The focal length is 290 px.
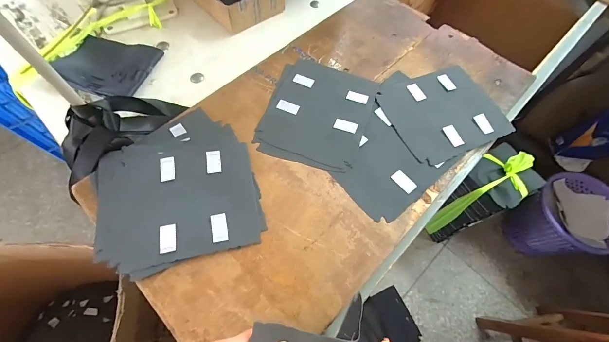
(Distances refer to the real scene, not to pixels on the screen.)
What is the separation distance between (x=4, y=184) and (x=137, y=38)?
4.058 ft

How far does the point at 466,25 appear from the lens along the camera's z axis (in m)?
1.032

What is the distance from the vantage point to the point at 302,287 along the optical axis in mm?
366

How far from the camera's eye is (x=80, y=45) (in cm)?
55.8

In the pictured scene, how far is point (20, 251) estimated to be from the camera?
611mm

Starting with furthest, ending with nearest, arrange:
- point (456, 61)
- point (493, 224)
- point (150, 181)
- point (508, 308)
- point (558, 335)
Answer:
point (493, 224)
point (508, 308)
point (558, 335)
point (456, 61)
point (150, 181)

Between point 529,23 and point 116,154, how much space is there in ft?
3.891

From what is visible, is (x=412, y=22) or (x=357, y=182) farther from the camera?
(x=412, y=22)

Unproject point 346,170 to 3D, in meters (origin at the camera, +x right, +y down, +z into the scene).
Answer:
(0.065, 0.000, 0.444)

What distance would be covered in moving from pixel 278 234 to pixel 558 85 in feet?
4.924

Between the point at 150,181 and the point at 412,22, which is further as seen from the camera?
the point at 412,22

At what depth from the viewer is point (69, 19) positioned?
58.9 cm

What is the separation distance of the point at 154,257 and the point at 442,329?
1079 millimetres

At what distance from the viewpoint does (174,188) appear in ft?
1.344

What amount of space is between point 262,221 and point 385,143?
9.19 inches

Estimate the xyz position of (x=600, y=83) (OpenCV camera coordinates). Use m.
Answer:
(1.217, -0.358, 1.171)

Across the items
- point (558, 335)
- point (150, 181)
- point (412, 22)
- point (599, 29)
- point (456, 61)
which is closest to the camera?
point (150, 181)

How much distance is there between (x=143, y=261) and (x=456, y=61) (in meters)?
0.644

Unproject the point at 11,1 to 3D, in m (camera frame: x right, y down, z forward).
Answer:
(-0.618, -0.358, 0.603)

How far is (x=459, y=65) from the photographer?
1.850 feet

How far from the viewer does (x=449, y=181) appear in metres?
0.450

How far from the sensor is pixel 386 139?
469mm

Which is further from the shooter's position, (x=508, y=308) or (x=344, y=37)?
(x=508, y=308)
